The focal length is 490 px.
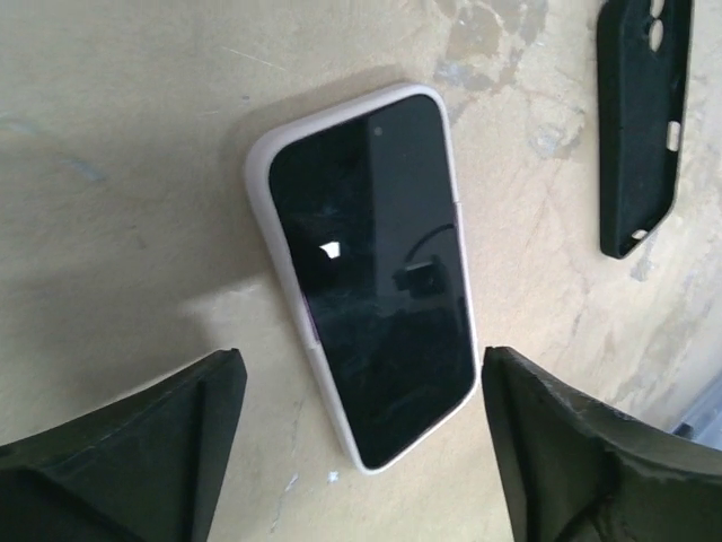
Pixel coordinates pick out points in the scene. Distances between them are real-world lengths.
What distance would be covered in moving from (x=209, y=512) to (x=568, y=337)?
9.96 inches

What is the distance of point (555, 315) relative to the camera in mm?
286

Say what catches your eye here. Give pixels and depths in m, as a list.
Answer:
- white-rimmed phone [373,271]: 0.172 m
- black phone case [641,113]: 0.263 m

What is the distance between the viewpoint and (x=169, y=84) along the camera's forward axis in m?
0.127

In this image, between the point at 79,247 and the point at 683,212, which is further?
the point at 683,212

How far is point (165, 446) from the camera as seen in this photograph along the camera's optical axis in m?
0.096

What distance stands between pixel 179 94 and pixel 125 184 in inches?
1.08

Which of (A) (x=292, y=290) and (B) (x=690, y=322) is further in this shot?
(B) (x=690, y=322)

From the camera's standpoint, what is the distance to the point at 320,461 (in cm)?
20.4

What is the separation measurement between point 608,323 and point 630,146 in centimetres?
13.2

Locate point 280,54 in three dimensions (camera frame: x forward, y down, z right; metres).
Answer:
(0.141, -0.062, -0.023)

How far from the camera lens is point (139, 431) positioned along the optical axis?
3.41 inches

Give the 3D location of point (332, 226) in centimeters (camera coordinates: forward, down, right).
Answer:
(15.6, -1.4, -0.9)

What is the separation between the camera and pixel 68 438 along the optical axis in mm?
80

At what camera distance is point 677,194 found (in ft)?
1.117

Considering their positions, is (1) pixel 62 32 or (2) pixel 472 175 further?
(2) pixel 472 175

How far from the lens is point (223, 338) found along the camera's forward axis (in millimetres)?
159

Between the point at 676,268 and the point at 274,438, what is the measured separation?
36.2 cm
